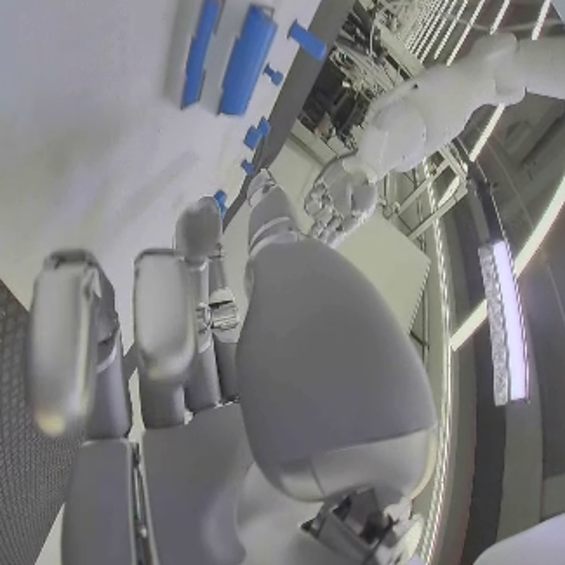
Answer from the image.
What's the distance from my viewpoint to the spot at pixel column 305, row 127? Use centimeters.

I'd estimate 182.3 centimeters.

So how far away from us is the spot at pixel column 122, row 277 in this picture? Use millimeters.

It's roughly 179 millimeters from the lens.

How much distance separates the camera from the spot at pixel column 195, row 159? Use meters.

Approximately 0.193 meters.

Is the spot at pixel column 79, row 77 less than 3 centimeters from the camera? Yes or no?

No.

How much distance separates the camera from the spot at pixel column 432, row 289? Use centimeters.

Approximately 224.5 centimeters.

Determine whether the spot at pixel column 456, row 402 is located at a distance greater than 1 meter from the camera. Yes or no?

Yes.

